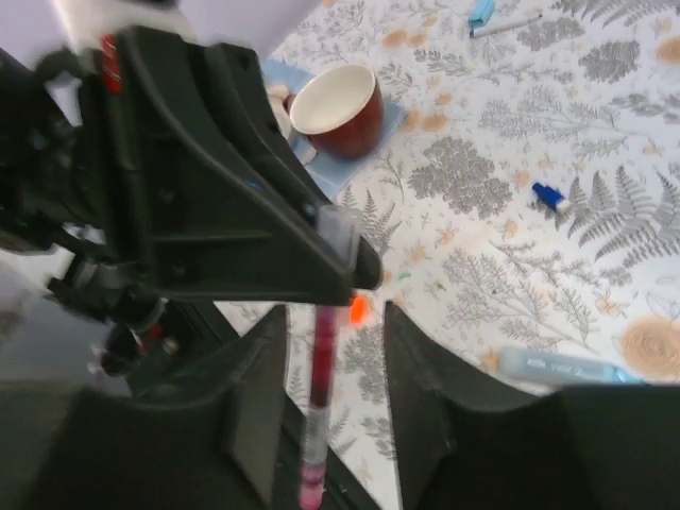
Starting at the pink pen at pixel [338, 223] in the picture, which direction, left or right, leads horizontally to the light blue pen at pixel [529, 366]?
right
If the light blue pen at pixel [529, 366] were moved to the opposite side of the gripper, would it then be to the right of the gripper from the camera's view?
no
If the two were slid sideways, each keeping its distance from the camera, until they overlapped in the picture, which of the light blue pen at pixel [529, 366] or the pink pen at pixel [338, 223] would be partly hidden?
the light blue pen
